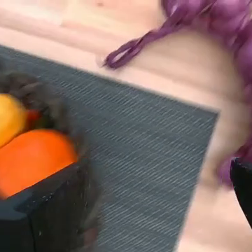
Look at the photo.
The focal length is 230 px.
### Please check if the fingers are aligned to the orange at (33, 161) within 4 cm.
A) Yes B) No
B

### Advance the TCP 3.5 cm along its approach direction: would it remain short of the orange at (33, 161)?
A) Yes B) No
A

